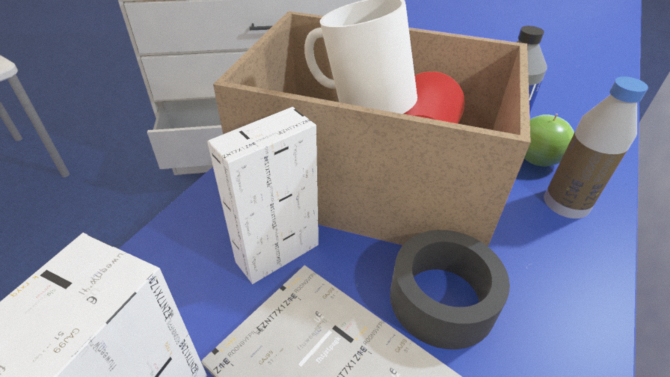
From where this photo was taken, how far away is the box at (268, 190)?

That's 390 millimetres.

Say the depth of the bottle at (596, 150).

Roughly 467 millimetres from the viewpoint.

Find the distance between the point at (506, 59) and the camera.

That's 514 millimetres.

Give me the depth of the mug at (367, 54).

408 millimetres from the camera.

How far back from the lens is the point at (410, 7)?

It's 1034 millimetres away.

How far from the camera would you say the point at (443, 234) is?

It's about 448 millimetres away.

